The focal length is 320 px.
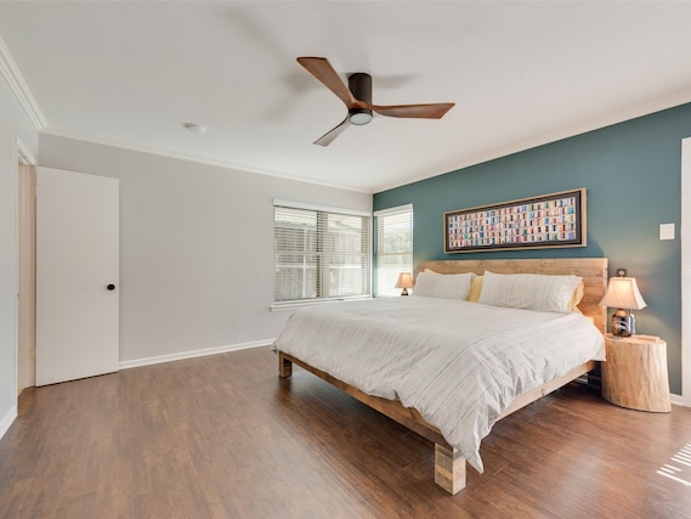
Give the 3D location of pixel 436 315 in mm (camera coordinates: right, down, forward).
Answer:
(738, 455, 2635)

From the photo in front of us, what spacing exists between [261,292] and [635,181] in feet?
13.6

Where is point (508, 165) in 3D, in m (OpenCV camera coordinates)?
(1.88, -1.08, 3.76)

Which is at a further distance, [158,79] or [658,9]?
[158,79]

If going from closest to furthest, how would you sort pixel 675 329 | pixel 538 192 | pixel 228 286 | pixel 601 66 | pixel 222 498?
pixel 222 498, pixel 601 66, pixel 675 329, pixel 538 192, pixel 228 286

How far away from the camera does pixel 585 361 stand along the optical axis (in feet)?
8.16

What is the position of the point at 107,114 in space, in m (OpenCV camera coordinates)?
(-2.09, -1.27, 2.79)

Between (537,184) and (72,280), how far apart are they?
4806 mm

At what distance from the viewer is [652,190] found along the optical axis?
9.01 ft

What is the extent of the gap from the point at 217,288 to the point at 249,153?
67.4 inches

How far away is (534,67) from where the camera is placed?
218 centimetres

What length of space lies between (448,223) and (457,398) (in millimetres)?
3157

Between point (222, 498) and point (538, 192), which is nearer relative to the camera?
point (222, 498)

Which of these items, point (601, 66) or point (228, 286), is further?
point (228, 286)

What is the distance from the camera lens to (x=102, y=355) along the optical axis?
3.20 m

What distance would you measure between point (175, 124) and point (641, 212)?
4.22 meters

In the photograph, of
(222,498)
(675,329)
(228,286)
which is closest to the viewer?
(222,498)

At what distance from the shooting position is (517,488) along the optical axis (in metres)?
1.60

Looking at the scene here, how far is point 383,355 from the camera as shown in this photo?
206 cm

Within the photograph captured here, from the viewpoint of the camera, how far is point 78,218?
3.07 meters

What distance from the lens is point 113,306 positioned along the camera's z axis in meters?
3.26

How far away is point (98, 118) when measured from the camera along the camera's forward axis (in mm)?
2859

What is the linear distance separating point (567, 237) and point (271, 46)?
10.3ft
